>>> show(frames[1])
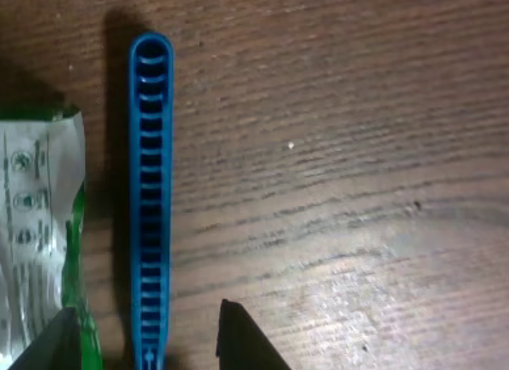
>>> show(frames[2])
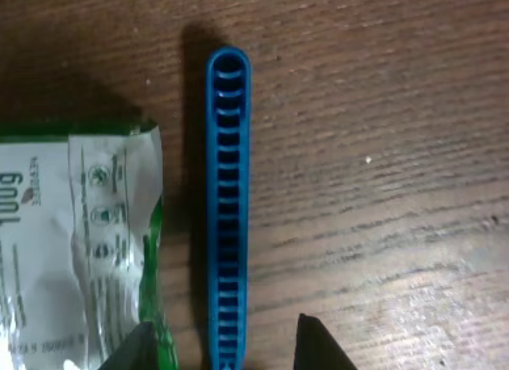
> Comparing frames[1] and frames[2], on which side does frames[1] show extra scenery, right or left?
right
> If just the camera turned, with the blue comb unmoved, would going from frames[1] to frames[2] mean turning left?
yes
